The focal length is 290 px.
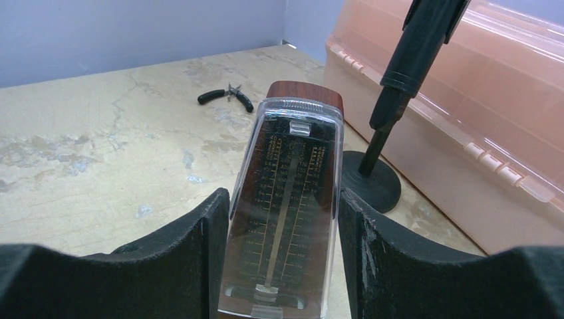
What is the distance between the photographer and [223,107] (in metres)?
0.484

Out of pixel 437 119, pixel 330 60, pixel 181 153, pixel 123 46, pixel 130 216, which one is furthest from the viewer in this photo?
pixel 123 46

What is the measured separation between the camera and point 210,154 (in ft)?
1.287

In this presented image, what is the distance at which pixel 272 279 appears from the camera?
14.7 centimetres

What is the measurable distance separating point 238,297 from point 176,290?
0.289 feet

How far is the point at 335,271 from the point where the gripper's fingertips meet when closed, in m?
0.176

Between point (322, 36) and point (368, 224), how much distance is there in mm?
712

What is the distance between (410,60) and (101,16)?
53.4cm

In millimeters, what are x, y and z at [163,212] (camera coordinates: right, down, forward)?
(-133, 52, 311)

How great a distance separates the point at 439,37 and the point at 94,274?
0.840 feet

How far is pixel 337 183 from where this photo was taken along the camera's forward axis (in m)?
0.133

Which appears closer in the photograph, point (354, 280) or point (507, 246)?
point (354, 280)

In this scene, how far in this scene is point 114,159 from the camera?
1.172 ft

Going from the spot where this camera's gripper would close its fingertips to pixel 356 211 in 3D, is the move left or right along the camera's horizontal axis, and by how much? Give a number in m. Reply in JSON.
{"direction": "right", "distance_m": 0.027}

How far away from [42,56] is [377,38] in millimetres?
539

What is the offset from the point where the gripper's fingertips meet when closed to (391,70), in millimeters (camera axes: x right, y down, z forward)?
(86, -92, 84)

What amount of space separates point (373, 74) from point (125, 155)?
0.348 m

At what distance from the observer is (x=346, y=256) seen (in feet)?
0.399

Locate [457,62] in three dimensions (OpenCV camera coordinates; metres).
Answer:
(0.186, -0.112, 0.314)

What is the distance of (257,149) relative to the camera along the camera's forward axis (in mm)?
126

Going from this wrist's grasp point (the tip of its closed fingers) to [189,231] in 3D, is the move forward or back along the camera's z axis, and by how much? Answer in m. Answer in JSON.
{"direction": "back", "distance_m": 0.061}

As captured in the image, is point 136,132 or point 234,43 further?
point 234,43

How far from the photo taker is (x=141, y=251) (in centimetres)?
7.1

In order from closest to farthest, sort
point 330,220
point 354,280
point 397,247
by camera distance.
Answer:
point 397,247
point 354,280
point 330,220

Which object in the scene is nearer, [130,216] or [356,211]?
[356,211]

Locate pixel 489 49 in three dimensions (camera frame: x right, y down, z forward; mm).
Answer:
(203, -116, 288)

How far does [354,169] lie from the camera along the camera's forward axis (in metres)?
0.386
